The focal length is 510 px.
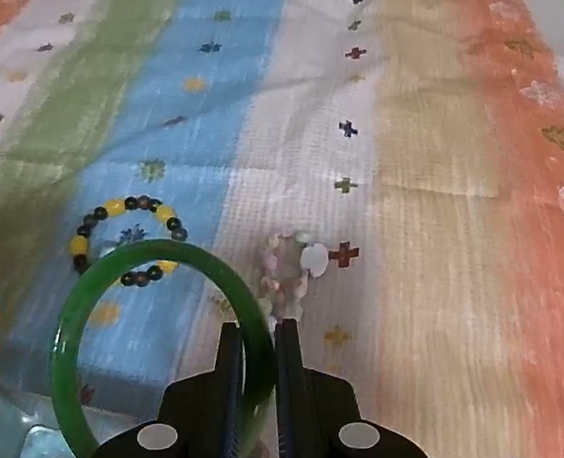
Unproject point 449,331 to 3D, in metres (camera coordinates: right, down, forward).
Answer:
(0.100, 0.061, 0.286)

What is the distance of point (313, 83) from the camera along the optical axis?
0.424 metres

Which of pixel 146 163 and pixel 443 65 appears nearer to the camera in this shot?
pixel 146 163

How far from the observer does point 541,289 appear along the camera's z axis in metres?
0.303

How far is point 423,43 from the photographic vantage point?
0.479 metres

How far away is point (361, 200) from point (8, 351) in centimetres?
25.4

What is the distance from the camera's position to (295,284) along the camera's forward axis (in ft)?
1.004

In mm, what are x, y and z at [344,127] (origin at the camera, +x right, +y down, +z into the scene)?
(49, -79, 392)

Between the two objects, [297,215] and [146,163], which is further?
[146,163]

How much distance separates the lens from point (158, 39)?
48.6 centimetres

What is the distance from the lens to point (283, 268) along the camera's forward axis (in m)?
0.316

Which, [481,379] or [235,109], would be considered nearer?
[481,379]

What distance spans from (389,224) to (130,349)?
0.602ft

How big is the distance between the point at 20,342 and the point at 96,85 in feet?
0.861

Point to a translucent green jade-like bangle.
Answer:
[75, 340]

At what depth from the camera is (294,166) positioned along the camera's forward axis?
0.366 meters

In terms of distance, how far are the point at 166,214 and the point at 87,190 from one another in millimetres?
72

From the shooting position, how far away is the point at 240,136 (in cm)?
38.8
